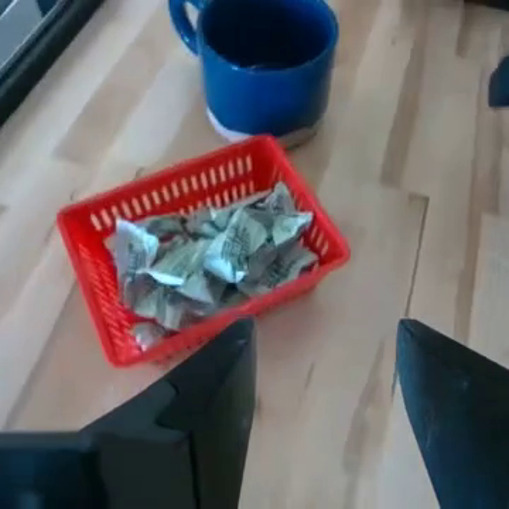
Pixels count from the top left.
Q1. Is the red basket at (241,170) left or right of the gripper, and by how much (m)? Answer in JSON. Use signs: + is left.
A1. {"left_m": 0.044}

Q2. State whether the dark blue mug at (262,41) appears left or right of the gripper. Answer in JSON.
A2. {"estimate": "left"}

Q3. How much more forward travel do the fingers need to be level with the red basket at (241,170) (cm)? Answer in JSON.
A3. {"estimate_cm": 23.8}

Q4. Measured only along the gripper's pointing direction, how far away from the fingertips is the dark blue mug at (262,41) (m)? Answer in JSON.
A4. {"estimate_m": 0.333}

